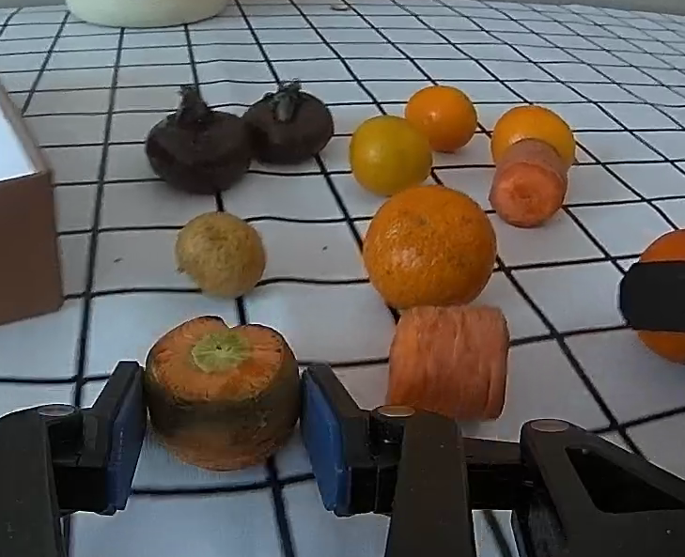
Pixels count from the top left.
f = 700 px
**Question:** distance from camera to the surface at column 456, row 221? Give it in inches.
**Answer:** Around 7.9 inches.

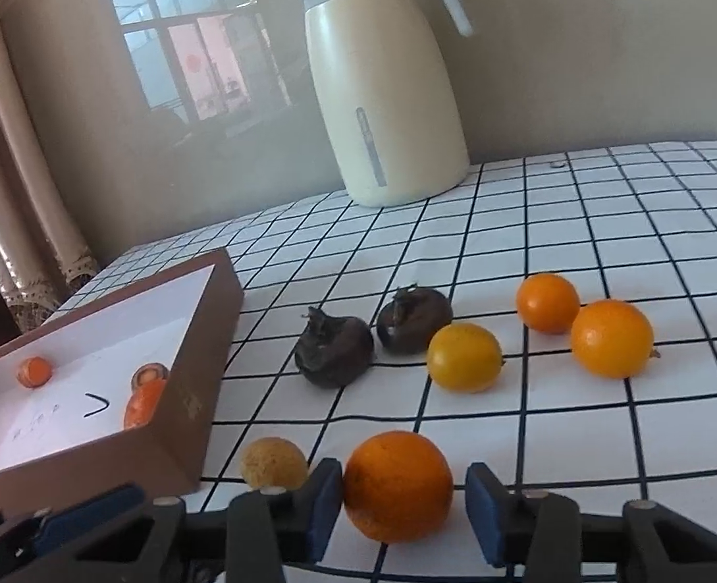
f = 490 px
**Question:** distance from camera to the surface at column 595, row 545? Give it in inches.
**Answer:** Around 3.0 inches.

